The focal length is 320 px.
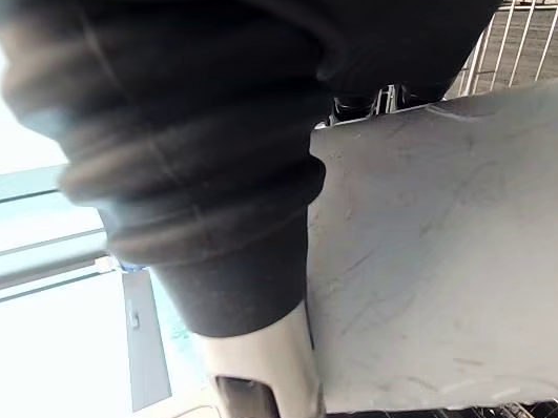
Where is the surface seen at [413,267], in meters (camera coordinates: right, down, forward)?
(0.032, 0.014, 0.076)

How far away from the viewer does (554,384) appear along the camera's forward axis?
2.66 inches

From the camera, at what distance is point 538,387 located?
0.068 metres

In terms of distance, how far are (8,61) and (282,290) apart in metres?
0.056

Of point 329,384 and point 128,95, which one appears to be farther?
point 329,384

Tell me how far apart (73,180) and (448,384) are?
3.44 inches

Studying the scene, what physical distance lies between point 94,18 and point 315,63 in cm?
3.4

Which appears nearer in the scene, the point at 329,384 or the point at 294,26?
the point at 294,26

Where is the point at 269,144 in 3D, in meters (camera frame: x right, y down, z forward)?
(-0.002, -0.010, 0.053)

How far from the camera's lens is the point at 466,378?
0.070 meters

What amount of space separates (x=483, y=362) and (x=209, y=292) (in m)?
0.063

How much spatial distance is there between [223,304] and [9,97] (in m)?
0.048

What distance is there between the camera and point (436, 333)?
0.071 m

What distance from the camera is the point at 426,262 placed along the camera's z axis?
76 mm

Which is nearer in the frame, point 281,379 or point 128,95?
point 128,95

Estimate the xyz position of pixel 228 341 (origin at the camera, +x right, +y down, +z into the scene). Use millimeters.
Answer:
(-11, 28, 65)

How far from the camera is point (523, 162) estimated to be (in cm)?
8.3

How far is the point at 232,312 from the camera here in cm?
6.3

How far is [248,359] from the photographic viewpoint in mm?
65

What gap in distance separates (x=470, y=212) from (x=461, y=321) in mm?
27

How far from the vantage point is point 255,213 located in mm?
55
